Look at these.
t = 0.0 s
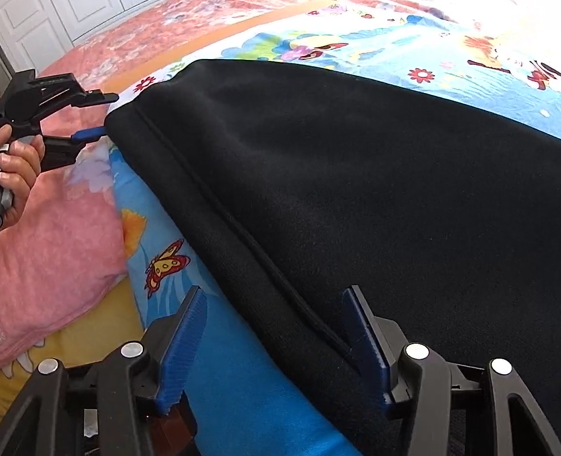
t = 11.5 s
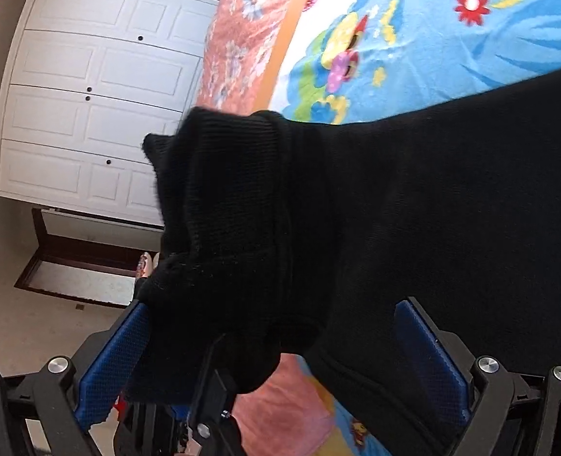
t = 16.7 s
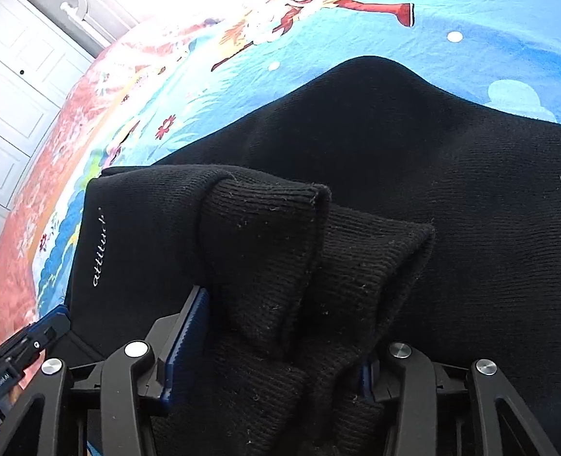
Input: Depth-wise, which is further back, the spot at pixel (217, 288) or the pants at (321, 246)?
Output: spot at pixel (217, 288)
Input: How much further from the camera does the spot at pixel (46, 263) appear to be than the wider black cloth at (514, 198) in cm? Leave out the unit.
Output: 35.9
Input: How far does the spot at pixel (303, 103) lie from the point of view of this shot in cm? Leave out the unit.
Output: 14.1
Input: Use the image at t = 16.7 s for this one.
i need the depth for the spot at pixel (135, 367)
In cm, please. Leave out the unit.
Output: 6.7
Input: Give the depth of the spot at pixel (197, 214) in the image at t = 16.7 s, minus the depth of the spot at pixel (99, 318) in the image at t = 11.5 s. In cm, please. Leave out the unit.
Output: -239.2
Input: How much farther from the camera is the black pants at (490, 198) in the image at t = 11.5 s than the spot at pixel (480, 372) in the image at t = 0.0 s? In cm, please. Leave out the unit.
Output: 5.3
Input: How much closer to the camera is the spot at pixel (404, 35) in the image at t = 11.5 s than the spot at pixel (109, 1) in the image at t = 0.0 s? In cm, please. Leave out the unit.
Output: 103.0
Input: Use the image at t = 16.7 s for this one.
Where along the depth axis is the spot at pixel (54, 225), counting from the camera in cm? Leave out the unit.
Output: 48.8
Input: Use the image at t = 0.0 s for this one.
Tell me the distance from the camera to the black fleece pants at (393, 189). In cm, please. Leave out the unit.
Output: 18.0
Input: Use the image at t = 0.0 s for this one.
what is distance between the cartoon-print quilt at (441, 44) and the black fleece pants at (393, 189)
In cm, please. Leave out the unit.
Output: 34.6
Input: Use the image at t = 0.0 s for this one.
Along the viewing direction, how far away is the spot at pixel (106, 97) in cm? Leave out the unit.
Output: 28.7
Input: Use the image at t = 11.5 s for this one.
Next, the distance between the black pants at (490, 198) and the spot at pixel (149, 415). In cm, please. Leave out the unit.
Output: 22.0
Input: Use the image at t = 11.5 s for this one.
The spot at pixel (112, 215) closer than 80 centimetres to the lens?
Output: No
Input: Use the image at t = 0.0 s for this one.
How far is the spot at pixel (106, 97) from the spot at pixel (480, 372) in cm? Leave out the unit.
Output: 40.0
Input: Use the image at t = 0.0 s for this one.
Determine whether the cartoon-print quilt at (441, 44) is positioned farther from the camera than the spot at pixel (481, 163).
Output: Yes
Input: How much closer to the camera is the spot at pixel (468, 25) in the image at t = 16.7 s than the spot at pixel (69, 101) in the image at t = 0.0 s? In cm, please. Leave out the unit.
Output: 9.3
